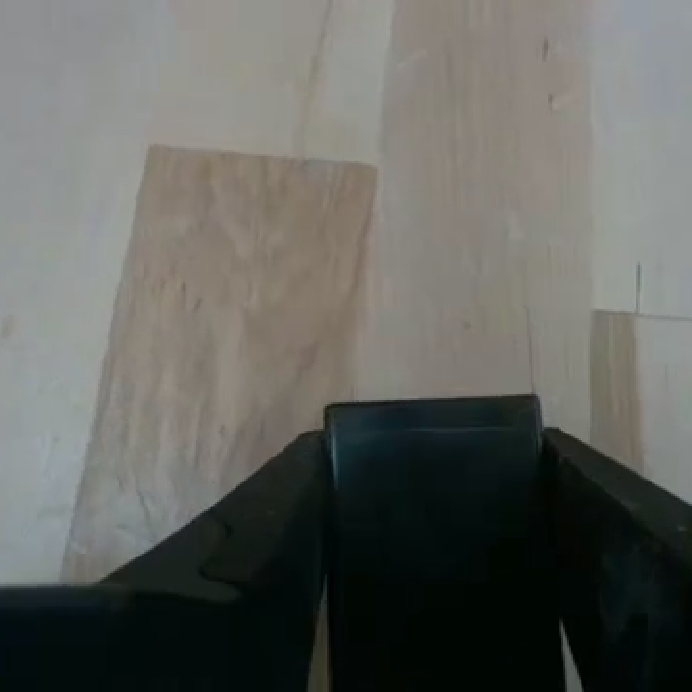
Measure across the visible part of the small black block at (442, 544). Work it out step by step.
Real span ≈ 3.2 cm
Edge pixels: (328, 548), (549, 542)
Span in the image = √((549 − 328)² + (548 − 542)²) = 221 px
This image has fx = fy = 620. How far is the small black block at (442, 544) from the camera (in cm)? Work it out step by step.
Depth = focal length × real span / span in the image = 620 × 3.2 / 221 = 9.0 cm
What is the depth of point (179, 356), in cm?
10.9
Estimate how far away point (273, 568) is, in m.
0.066
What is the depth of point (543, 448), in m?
0.097
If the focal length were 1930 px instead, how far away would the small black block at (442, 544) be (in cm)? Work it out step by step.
Depth = focal length × real span / span in the image = 1930 × 3.2 / 221 = 27.9 cm
